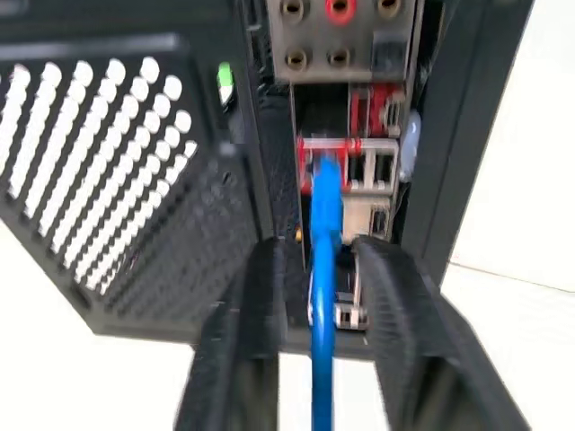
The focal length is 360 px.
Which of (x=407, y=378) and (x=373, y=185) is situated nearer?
(x=407, y=378)

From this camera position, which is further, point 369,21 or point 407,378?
point 369,21

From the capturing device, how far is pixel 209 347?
0.200 feet

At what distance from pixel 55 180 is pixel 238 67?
8.9 centimetres

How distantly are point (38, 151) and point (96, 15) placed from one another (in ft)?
0.198

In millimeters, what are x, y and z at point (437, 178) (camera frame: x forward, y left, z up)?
(115, -51, 12)

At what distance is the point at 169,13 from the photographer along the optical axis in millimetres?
93

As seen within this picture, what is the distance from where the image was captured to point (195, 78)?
0.342 ft

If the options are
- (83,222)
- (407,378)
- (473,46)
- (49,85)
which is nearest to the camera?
(407,378)

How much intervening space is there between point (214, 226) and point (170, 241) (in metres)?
0.024

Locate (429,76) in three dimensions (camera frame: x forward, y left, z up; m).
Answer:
(0.096, -0.040, 0.038)

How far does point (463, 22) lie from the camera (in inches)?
3.36

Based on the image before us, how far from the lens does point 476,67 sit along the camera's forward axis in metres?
0.092

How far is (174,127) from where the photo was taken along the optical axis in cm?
11.5

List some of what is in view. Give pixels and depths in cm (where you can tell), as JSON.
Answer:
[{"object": "blue ethernet cable", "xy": [323, 270]}, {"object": "port", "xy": [353, 168], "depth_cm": 12.0}]

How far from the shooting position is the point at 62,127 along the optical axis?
12.0 centimetres

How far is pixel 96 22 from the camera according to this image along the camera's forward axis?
96 millimetres

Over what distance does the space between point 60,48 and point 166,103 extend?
33mm
